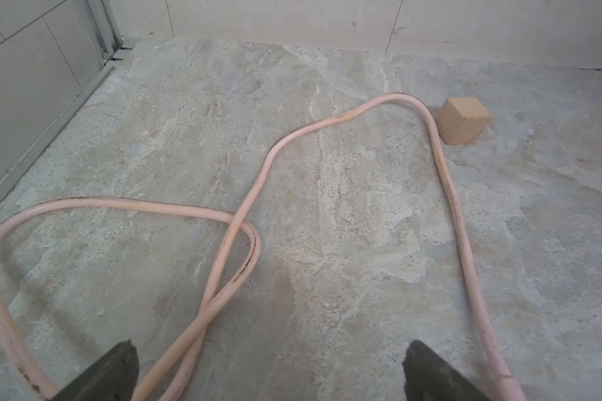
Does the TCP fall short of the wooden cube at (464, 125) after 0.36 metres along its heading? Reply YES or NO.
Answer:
NO
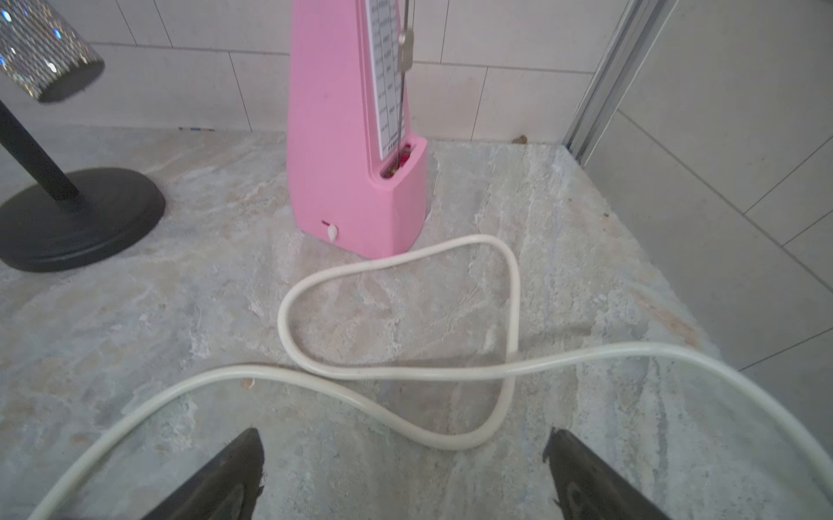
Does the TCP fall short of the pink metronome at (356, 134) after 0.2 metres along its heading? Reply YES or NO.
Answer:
NO
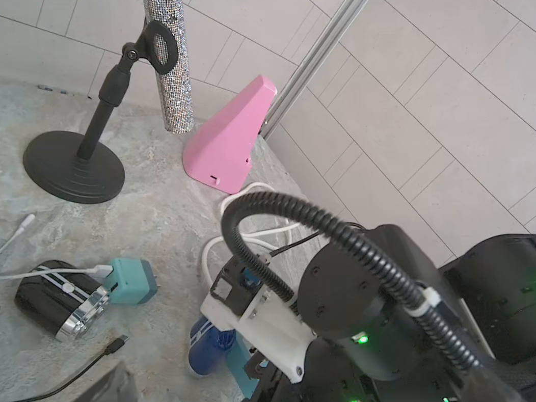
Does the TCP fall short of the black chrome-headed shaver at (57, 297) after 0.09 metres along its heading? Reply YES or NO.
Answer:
YES
